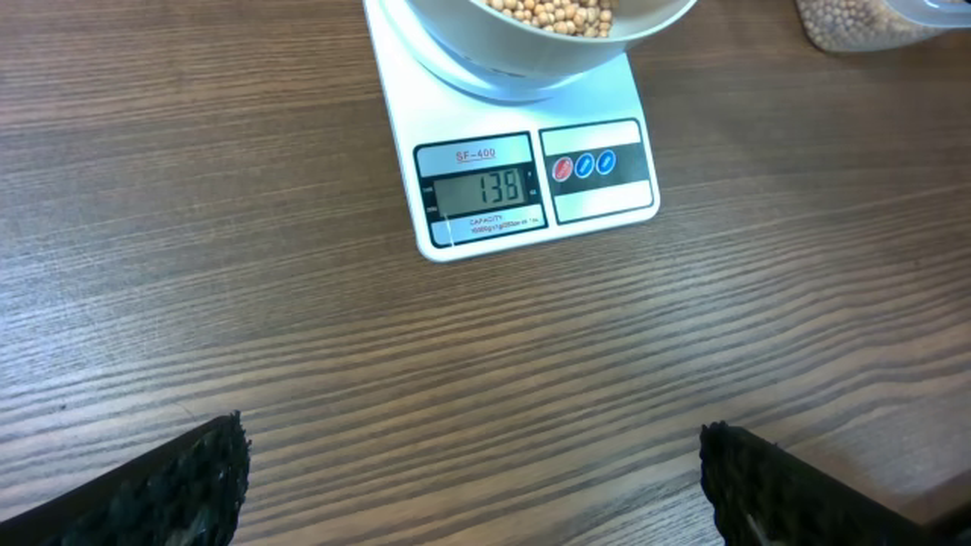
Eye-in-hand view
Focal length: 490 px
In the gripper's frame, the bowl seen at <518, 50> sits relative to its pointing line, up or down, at 66 mm up.
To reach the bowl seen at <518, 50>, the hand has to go right.
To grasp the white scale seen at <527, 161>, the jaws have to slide right.
